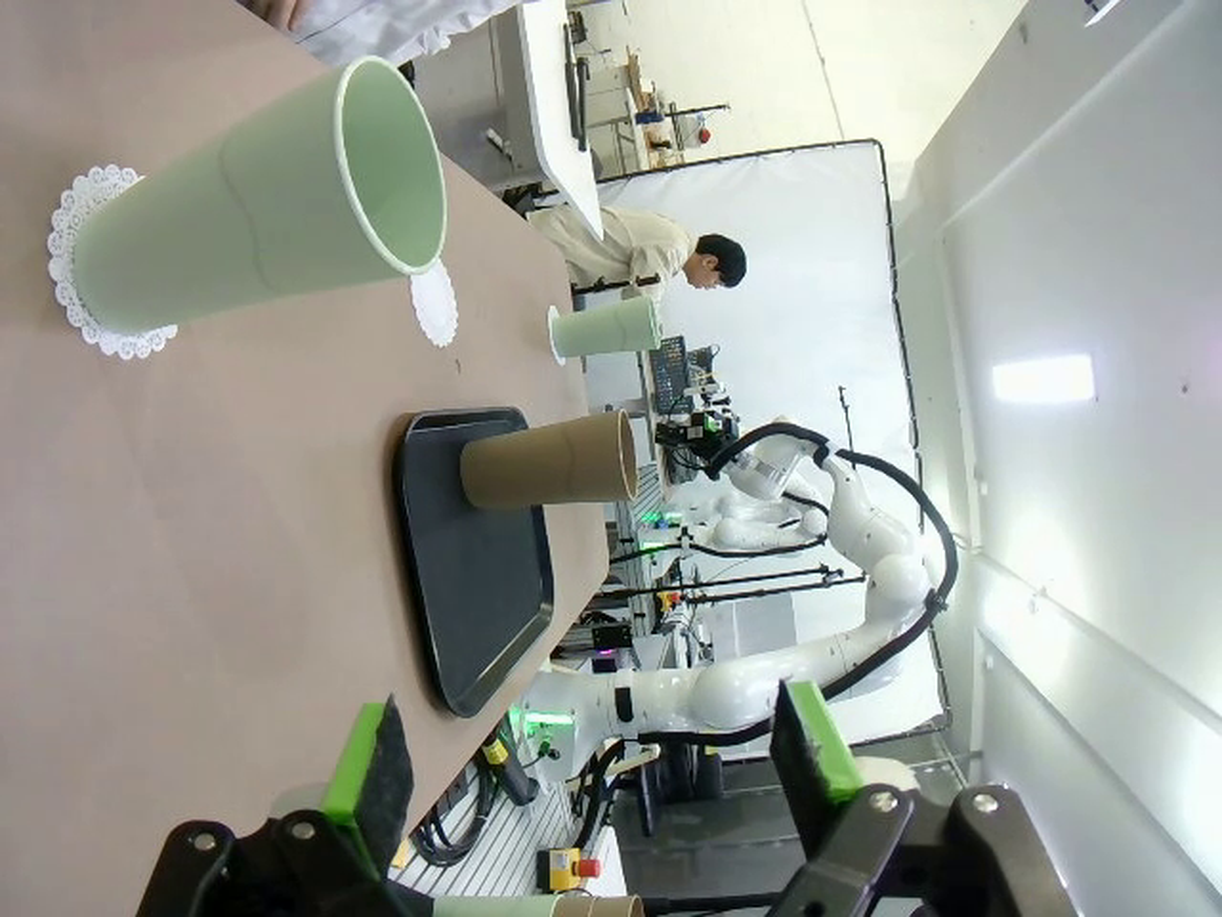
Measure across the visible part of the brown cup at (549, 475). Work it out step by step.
True span ≈ 7.1 cm
Endpoints: (543, 426), (553, 503)
Span in the image = √((553 − 543)² + (503 − 426)²) = 78 px
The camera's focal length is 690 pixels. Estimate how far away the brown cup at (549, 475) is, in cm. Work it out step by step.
Depth = focal length × true span / span in the image = 690 × 7.1 / 78 = 62.8 cm
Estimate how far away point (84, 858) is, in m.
0.191
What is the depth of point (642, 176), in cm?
342.1
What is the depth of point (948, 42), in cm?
329.5
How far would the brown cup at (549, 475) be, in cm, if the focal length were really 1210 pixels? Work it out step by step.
Depth = focal length × true span / span in the image = 1210 × 7.1 / 78 = 110.1 cm
